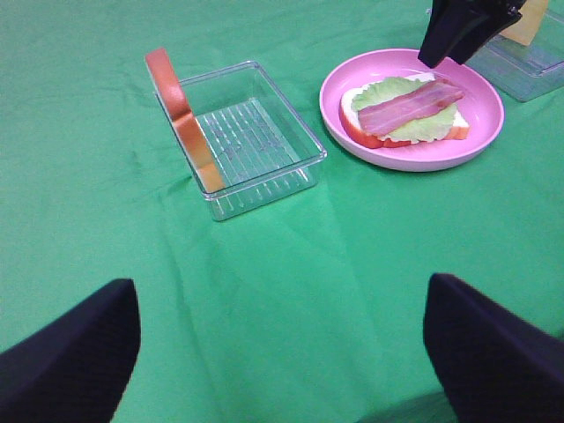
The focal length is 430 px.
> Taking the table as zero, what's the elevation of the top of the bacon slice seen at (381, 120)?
Its top is 0.041 meters up.
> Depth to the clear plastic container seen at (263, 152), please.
0.508 meters or so.
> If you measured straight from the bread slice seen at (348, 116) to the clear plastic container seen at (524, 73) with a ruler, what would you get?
0.230 meters or so.
